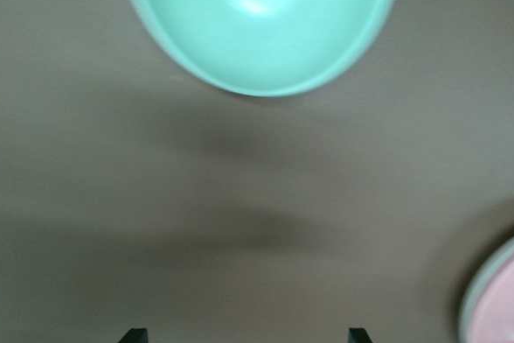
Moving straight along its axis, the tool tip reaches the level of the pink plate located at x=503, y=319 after 0.152 m.
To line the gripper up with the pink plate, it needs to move 0.233 m to the right.
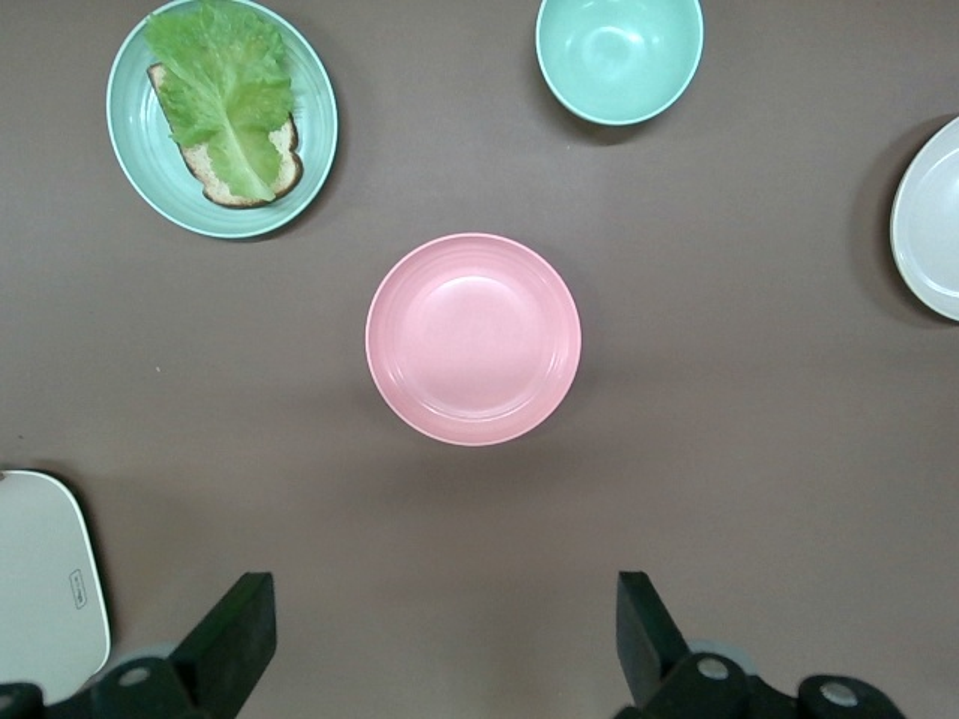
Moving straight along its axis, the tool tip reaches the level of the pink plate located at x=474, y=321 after 0.398 m.
